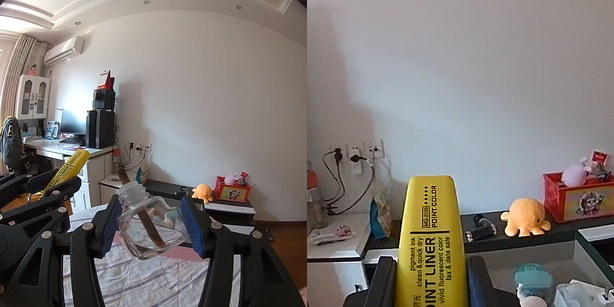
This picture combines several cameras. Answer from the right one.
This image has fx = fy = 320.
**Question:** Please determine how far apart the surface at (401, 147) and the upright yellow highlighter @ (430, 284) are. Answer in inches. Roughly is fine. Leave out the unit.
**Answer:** 53

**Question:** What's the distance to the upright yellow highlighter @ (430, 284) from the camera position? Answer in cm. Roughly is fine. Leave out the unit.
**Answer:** 10

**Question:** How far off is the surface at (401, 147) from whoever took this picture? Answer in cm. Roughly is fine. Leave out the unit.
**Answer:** 143

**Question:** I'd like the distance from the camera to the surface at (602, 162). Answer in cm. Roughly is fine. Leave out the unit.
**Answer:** 146

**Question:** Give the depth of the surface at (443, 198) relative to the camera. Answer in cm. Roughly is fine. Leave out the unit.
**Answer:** 13

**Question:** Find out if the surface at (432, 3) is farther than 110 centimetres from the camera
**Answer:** yes

